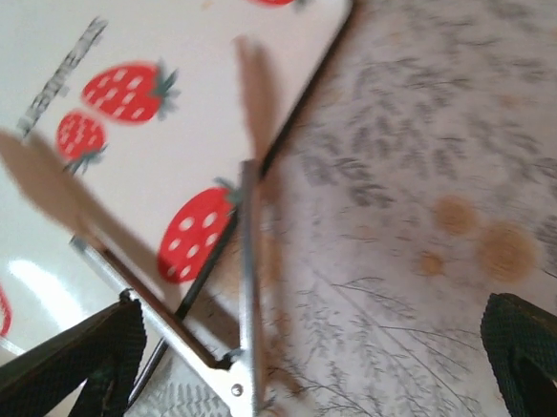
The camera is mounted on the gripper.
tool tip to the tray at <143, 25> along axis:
0.223m
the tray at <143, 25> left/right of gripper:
left
